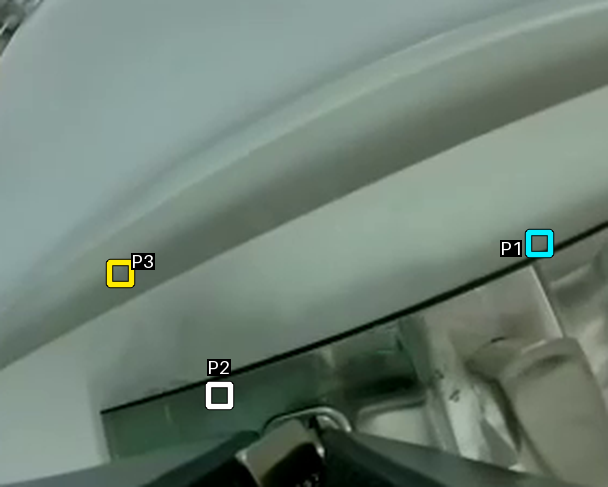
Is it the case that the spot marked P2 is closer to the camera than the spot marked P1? No.
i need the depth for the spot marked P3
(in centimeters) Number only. 23.5
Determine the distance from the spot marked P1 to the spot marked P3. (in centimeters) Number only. 26.8
